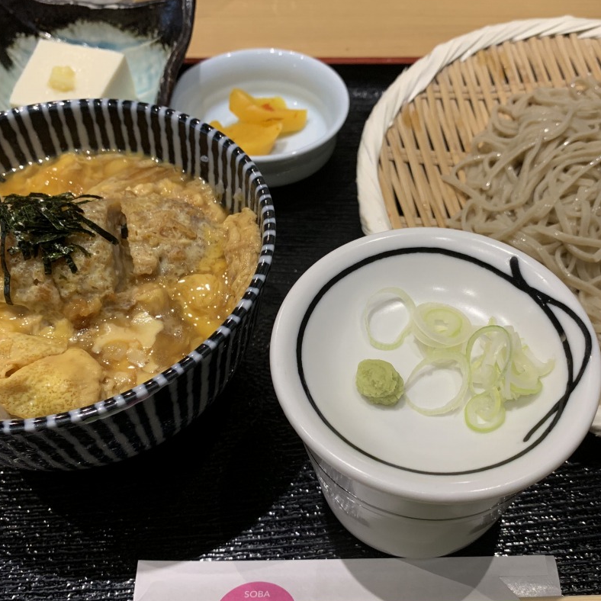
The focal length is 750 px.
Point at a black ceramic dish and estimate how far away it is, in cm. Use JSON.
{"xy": [65, 23], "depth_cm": 34.4}
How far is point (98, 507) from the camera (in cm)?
22.6
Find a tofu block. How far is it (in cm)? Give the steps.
Pixel: (72, 75)
Edge pixels: (19, 76), (130, 72)
Size in the image = sqrt((130 - 19)^2 + (76 - 72)^2) = 111 px
True size: about 4.6 cm
Distance = focal length * true size / size in the image = 750 * 4.6 / 111 = 31.1 cm
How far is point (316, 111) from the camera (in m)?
0.34
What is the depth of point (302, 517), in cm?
22.9
